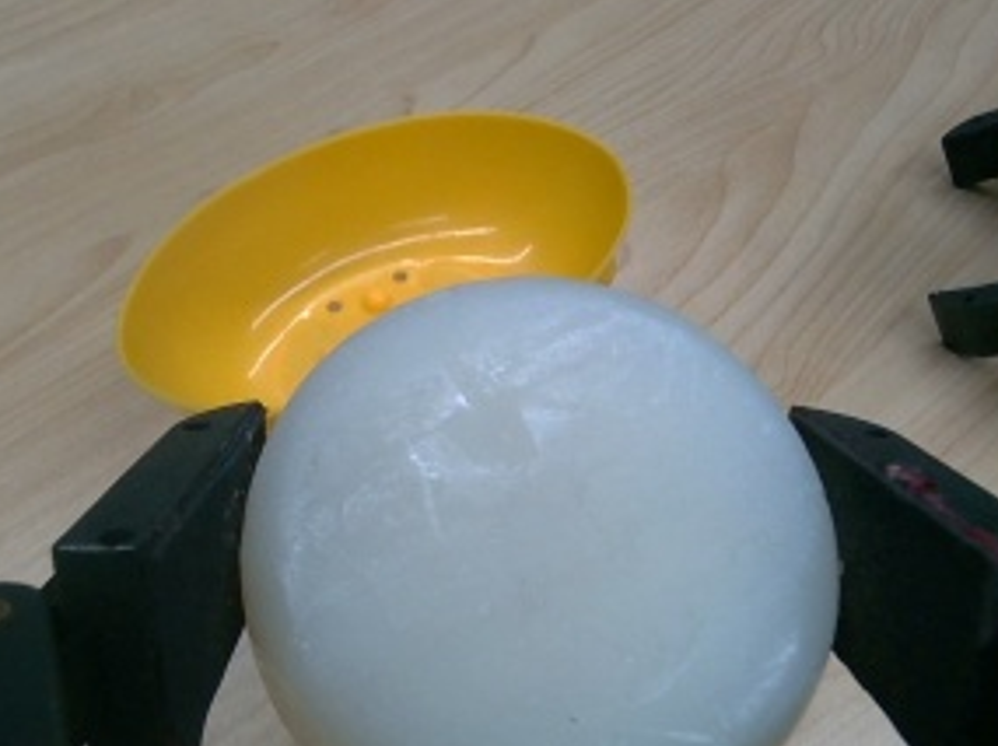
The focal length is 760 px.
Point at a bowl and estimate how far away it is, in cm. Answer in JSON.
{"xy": [383, 243], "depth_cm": 20.7}
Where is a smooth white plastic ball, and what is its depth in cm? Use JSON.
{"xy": [537, 555], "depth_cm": 7.3}
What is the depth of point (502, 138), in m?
0.200
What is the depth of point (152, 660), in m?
0.068
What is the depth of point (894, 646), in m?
0.078
